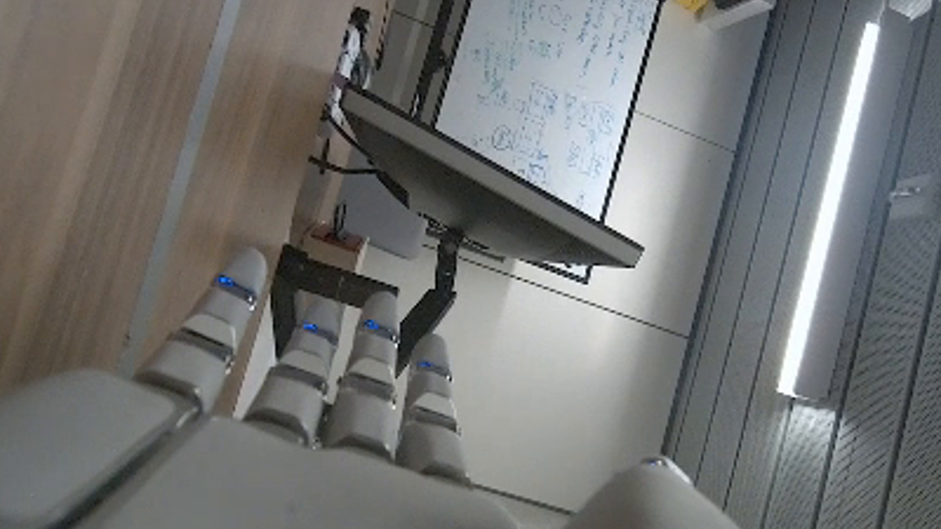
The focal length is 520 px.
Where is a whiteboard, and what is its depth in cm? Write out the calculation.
Pixel: (554, 43)
Edges: (456, 46), (633, 96)
Span in the image = √((633 − 456)² + (96 − 46)²) = 184 px
Actual span ≈ 75.9 cm
Distance = focal length × actual span ÷ span in the image = 520 × 75.9 ÷ 184 = 214.5 cm
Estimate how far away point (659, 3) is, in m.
2.211
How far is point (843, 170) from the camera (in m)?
1.707
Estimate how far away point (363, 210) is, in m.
1.560
